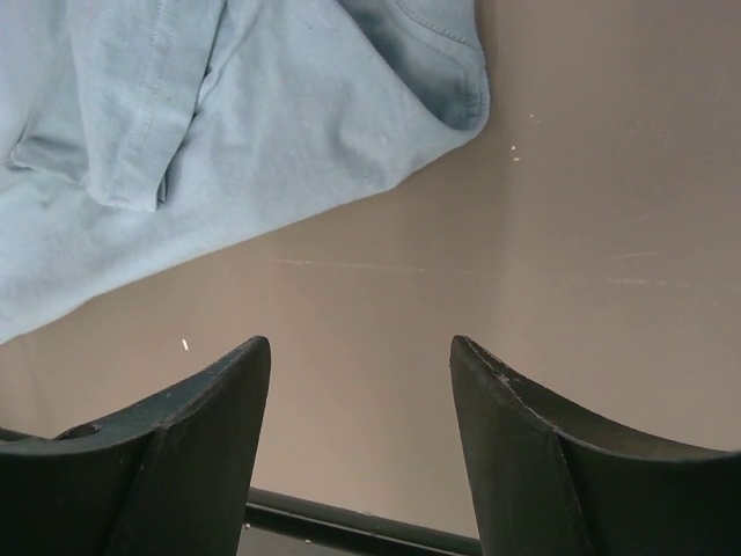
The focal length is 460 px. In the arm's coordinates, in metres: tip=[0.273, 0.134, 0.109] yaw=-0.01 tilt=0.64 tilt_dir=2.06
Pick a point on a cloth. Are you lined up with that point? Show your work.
Cloth: at (174, 130)
Spot straight below the gripper: (423, 265)
Offset right in the image ≈ -0.131 m
Offset up in the image ≈ 0.066 m
Image right, in the arm's axes = (cos(yaw), sin(yaw)) = (cos(-0.01), sin(-0.01)) = (1.000, -0.010)
Image up, in the arm's axes = (-sin(yaw), cos(yaw)) = (0.010, 1.000)
Move = offset right × image right + offset up × image up = -0.131 × (1.000, -0.010) + 0.066 × (0.010, 1.000) = (-0.130, 0.067) m
New position = tip + move = (0.273, 0.134) + (-0.130, 0.067) = (0.143, 0.201) m
Distance to move = √((-0.130)² + 0.067²) = 0.146 m
Lined up (within 0.02 m)? 0.146 ≥ 0.02, so no
